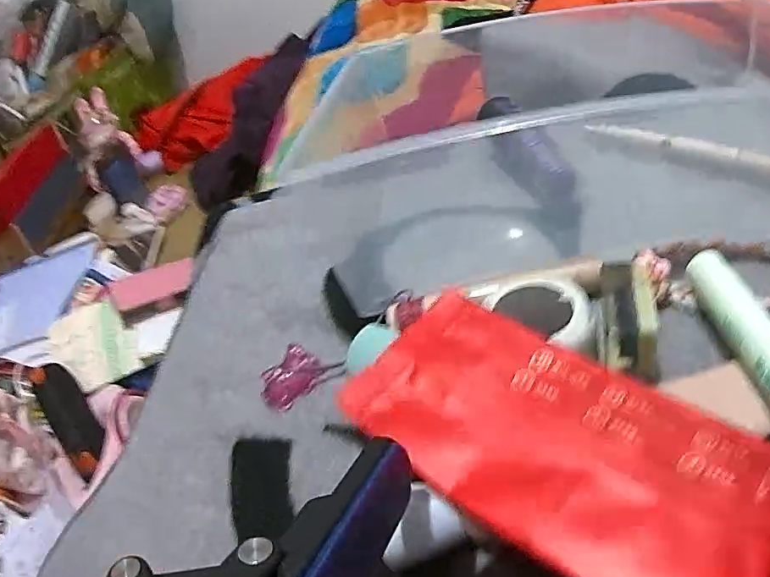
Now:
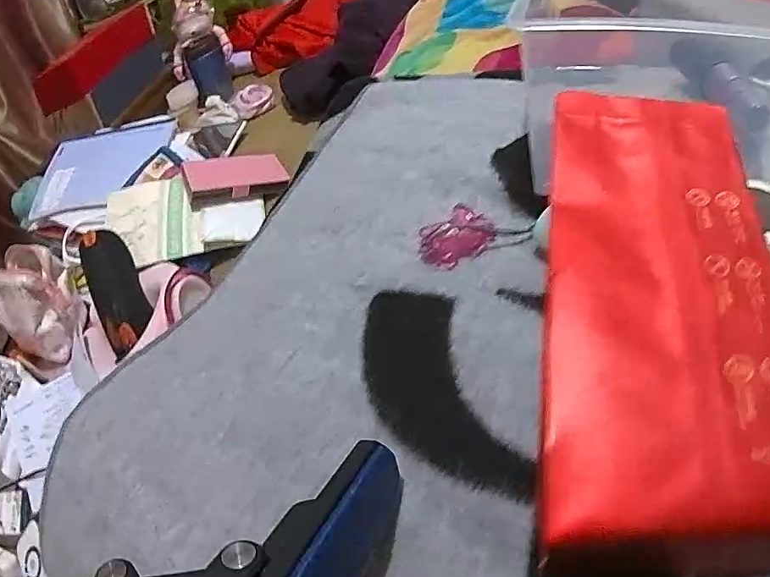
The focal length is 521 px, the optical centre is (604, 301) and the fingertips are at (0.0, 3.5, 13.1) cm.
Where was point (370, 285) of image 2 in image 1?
[230, 434]
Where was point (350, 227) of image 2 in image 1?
[212, 377]
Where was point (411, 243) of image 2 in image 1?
[257, 388]
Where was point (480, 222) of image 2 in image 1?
[306, 361]
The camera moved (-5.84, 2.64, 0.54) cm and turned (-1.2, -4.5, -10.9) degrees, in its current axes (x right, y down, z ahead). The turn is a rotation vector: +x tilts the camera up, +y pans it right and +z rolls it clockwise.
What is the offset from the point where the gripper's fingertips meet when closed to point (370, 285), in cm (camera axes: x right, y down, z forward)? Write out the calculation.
In image 1: (230, 434)
Lens distortion: too large to triangulate
Estimated depth ~ 16.3 cm
Right of the camera ~ -7.9 cm
Down from the camera ~ -0.5 cm
Offset = (right, down, depth) - fingertips = (-7.9, -0.5, 16.3) - (0.0, 3.5, 13.1) = (-7.9, -4.0, 3.2) cm
Between the fingers? no
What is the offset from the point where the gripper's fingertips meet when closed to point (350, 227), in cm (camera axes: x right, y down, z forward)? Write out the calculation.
In image 1: (212, 377)
Lens distortion: too large to triangulate
Estimated depth ~ 18.5 cm
Right of the camera ~ -9.9 cm
Down from the camera ~ -2.9 cm
Offset = (right, down, depth) - fingertips = (-9.9, -2.9, 18.5) - (0.0, 3.5, 13.1) = (-9.9, -6.4, 5.4) cm
Between the fingers? no
